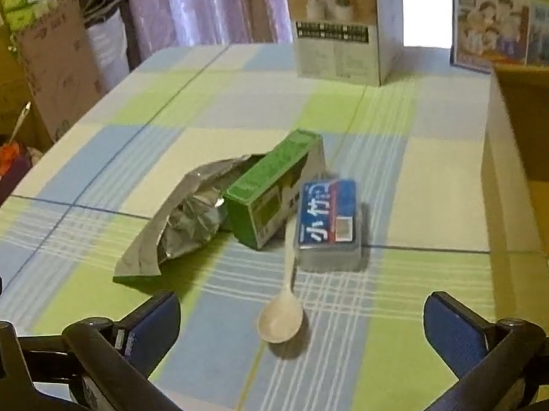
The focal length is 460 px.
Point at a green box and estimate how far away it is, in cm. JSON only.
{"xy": [261, 200], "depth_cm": 39.3}
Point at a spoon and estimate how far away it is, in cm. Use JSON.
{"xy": [281, 318], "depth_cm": 34.3}
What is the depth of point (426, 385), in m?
0.29
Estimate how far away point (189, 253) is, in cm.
41.9
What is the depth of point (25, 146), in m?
1.14
